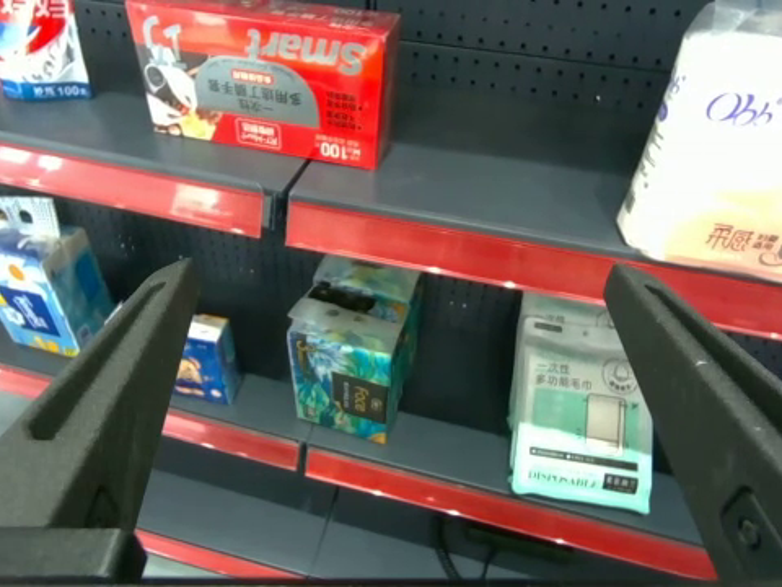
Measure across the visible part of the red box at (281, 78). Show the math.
Real size ≈ 22.8 cm
Edge pixels: (140, 62), (391, 92)
Apparent size = √((391 - 140)² + (92 - 62)²) = 253 px
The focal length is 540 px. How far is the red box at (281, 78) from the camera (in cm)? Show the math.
Distance = focal length × real size / apparent size = 540 × 22.8 / 253 = 48.7 cm
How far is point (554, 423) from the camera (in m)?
0.67
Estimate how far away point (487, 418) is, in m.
0.75
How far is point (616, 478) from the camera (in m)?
0.66
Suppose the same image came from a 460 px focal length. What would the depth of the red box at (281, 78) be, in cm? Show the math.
Distance = focal length × real size / apparent size = 460 × 22.8 / 253 = 41.5 cm
